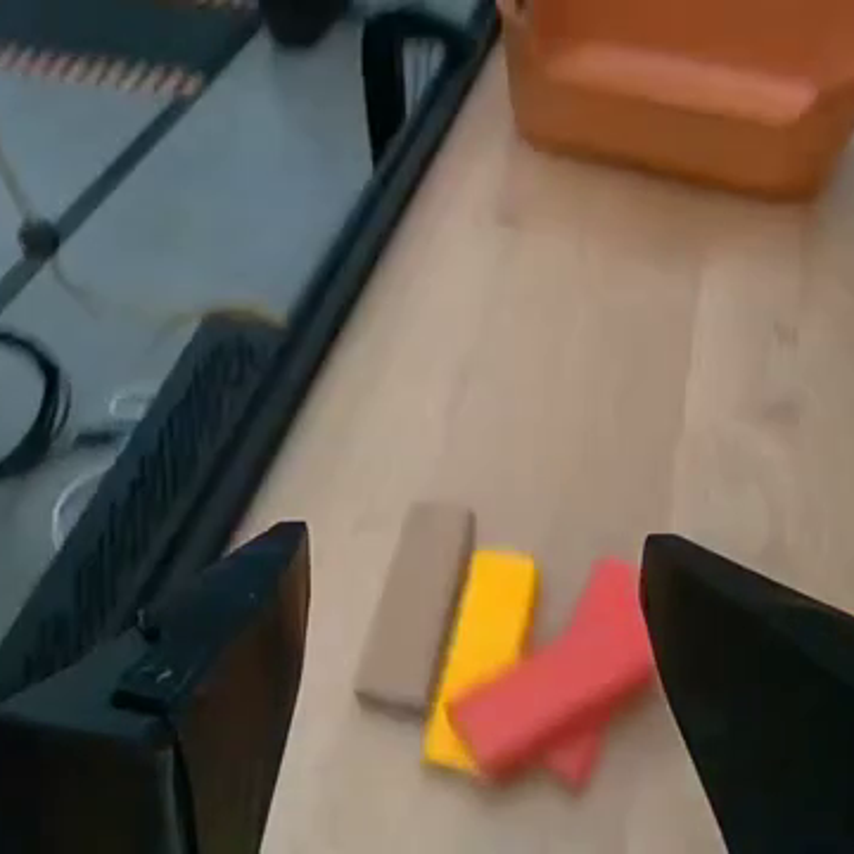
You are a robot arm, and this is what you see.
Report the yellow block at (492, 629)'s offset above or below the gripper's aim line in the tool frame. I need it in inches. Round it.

down 4

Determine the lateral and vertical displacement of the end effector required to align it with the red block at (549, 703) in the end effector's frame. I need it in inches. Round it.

right 1, then down 4

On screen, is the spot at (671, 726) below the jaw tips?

yes

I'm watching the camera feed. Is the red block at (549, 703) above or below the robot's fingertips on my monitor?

below

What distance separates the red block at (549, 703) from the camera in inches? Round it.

9

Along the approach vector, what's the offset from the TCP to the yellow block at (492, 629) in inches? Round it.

5

